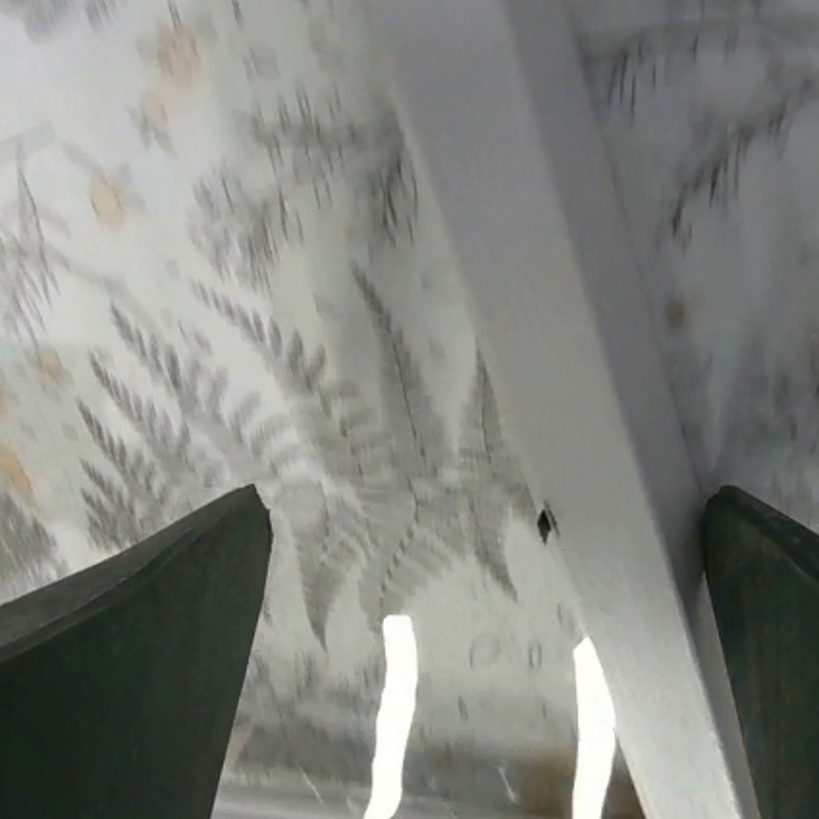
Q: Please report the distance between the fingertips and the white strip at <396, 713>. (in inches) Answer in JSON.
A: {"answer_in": 4.0}
